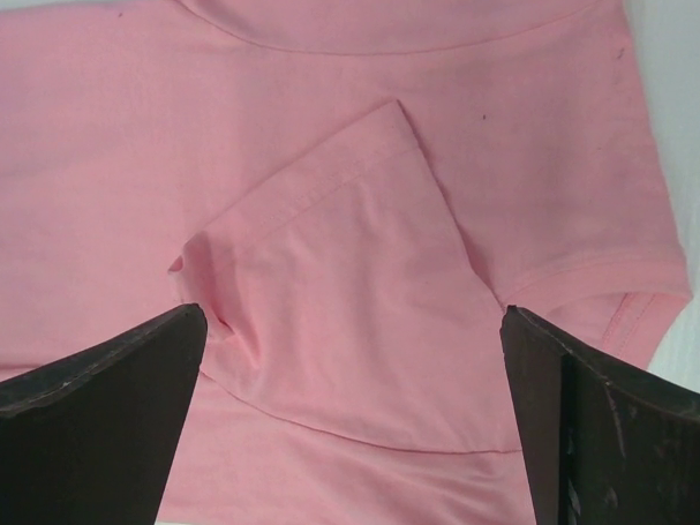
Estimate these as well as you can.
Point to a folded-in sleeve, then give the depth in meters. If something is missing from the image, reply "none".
x=344, y=275, 0.256 meters
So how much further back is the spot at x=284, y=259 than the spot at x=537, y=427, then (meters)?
0.152 meters
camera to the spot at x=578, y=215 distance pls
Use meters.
0.217 meters
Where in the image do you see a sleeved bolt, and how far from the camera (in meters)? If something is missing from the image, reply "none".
none
